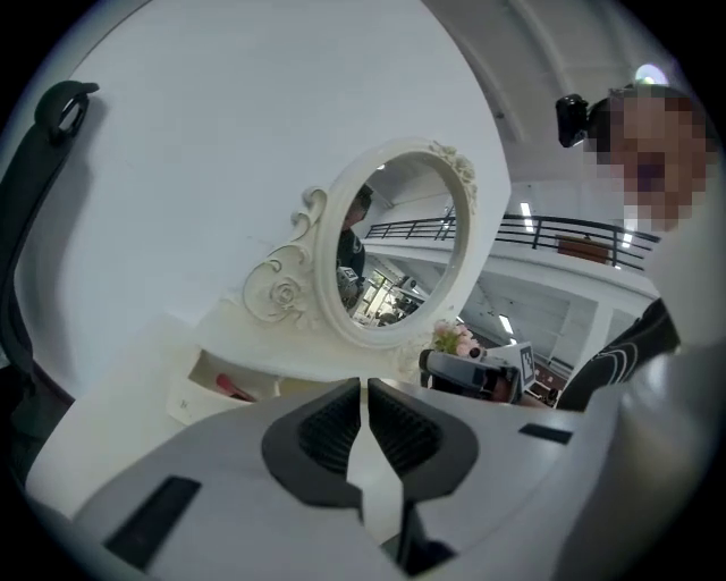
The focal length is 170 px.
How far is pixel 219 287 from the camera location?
0.312 m

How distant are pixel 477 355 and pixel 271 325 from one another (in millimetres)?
407

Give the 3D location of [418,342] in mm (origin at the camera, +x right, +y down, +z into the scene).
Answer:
(204, 183, 592)

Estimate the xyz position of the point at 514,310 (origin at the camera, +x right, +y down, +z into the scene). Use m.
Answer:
(3.532, 0.428, 3.182)

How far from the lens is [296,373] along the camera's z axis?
286 millimetres

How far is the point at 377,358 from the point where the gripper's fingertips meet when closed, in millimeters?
456

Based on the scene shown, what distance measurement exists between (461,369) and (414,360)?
46.8cm

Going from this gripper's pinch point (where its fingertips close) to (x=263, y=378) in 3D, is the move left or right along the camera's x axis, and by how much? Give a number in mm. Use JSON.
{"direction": "left", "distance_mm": 186}

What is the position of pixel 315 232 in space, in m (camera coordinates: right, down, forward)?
(-0.099, -0.129, 0.349)

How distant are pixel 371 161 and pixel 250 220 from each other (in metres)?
0.306

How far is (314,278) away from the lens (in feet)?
1.228

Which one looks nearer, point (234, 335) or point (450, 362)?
point (450, 362)

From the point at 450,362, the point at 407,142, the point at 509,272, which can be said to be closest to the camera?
the point at 450,362

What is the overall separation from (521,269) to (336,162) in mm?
2972

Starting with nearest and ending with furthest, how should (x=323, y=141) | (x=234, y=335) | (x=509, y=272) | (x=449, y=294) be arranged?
1. (x=234, y=335)
2. (x=323, y=141)
3. (x=449, y=294)
4. (x=509, y=272)

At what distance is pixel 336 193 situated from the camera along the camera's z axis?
1.107 feet

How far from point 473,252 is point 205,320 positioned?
2.750 feet

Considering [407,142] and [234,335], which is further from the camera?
[407,142]

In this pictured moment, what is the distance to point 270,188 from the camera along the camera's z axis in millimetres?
318

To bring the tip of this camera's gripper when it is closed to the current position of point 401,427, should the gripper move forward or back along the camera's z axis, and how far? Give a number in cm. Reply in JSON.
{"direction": "back", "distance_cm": 3.8}

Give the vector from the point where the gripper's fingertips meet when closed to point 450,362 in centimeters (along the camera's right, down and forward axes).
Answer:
(8.8, 2.3, 5.5)

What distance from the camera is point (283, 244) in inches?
12.95

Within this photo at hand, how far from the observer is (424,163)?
17.72 inches

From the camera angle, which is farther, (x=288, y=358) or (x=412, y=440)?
(x=288, y=358)

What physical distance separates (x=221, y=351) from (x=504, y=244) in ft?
11.376

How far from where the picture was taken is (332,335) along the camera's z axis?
441mm

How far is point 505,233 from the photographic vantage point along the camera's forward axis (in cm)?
260.5
